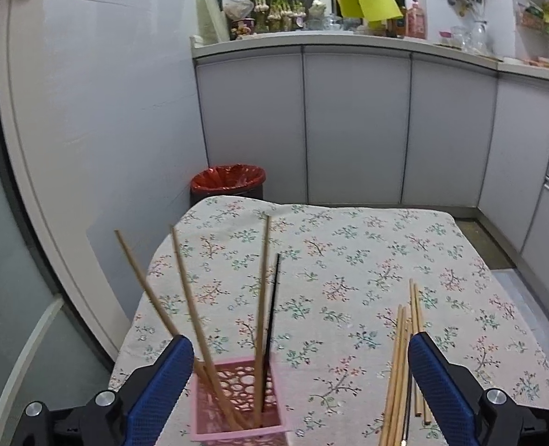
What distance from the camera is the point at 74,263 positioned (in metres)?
0.30

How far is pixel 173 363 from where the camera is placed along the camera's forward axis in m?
0.09

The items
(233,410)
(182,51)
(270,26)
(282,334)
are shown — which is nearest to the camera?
(233,410)

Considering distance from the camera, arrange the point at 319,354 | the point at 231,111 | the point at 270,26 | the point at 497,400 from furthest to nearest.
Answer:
1. the point at 270,26
2. the point at 231,111
3. the point at 319,354
4. the point at 497,400

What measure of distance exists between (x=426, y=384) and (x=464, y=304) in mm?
379

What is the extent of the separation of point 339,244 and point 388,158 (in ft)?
2.30

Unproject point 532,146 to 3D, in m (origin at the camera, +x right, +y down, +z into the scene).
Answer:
(0.875, -0.309, 0.679)

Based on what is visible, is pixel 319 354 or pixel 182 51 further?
pixel 182 51

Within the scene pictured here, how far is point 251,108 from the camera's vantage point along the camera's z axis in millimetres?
1029

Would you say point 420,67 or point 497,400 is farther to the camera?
point 420,67

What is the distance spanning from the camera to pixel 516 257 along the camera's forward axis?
814 mm

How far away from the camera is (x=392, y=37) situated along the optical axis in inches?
44.87

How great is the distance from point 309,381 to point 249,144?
94.8 cm

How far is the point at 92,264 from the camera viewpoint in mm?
334

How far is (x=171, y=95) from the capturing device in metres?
0.81

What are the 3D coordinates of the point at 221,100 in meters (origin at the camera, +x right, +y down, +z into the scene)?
(-0.209, -0.471, 1.023)

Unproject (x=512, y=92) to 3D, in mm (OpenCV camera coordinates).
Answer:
(875, -546, 740)

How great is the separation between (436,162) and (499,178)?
0.29 meters

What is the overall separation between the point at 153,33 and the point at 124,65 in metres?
0.20

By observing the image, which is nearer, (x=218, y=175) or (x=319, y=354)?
(x=319, y=354)

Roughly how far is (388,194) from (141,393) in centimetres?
120.6

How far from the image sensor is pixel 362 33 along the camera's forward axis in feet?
3.89

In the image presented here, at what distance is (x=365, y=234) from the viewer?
1.799ft
